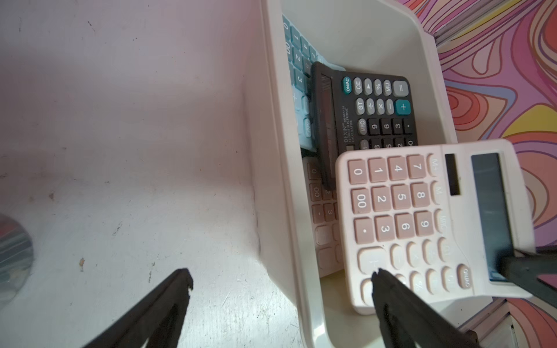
which direction should the robot hand go, and how much, to face the blue calculator at (302, 53) straight on
1. right: 2 centimetres; up: 10 centimetres
2. left: 2 centimetres; down: 10 centimetres
3. right: 2 centimetres; down: 10 centimetres
4. left: 2 centimetres; up: 10 centimetres
1.

Relative to where the hand is now, is the black calculator at (362, 106) left or right?
1. right
2. left
1.

Along the gripper's pointing direction, how far is the fingertip plane from the black calculator at (362, 106)?
1. 9 centimetres
2. 5 centimetres
3. 16 centimetres
3.

Along the line the hand is pointing, how far ahead of the fingertips does the blue calculator at (302, 53) lie?
1. 17 centimetres
2. 35 centimetres
1.

The black calculator at (362, 106) - up or down from the gripper axis in the wrist image?
1. down
2. up
2.

